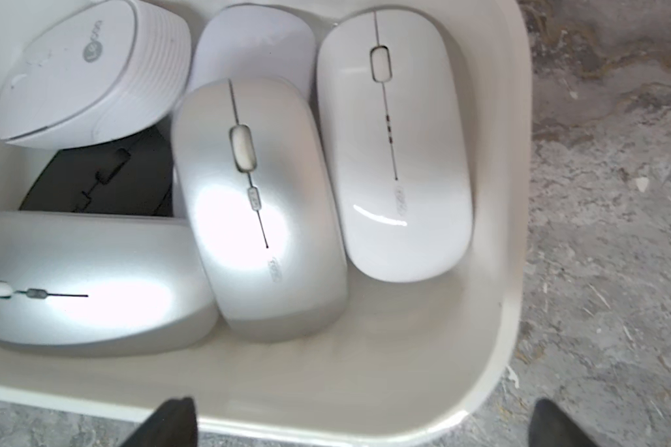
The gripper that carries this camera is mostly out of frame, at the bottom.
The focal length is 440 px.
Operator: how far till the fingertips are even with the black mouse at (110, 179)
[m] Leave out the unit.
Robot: 0.117
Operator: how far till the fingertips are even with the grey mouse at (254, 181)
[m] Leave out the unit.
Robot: 0.086
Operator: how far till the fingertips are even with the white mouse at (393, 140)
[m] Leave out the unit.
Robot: 0.100
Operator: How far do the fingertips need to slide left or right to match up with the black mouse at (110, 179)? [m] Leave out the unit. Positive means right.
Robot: -0.118
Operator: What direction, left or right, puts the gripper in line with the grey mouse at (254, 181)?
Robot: left
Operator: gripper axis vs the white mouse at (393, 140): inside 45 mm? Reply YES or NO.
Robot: YES
